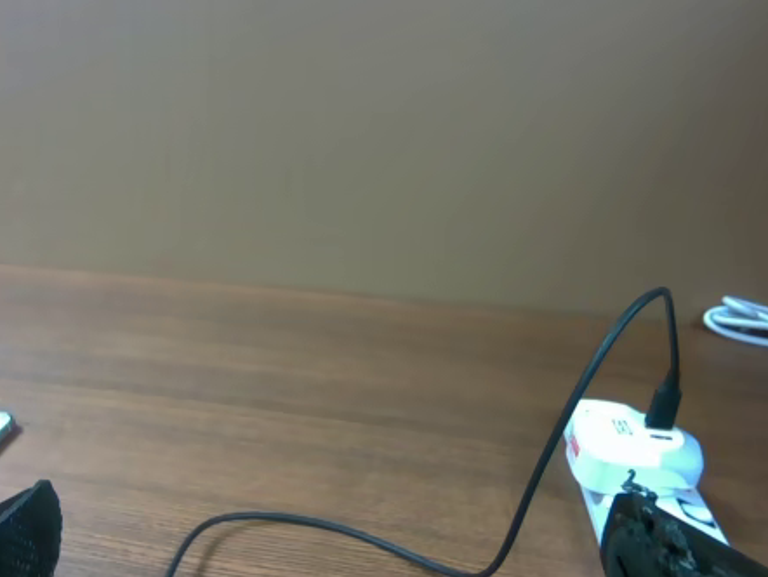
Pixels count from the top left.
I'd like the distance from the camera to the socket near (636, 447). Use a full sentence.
Relative to the camera, the socket near (636, 447) sits at a depth of 32.4 cm.

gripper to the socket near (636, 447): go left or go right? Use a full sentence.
Measured against the claw, the socket near (636, 447) lies right.

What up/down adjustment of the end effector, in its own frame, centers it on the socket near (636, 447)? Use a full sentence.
In the gripper frame, the vertical correction needed to align with the socket near (636, 447) is 13.5 cm down.

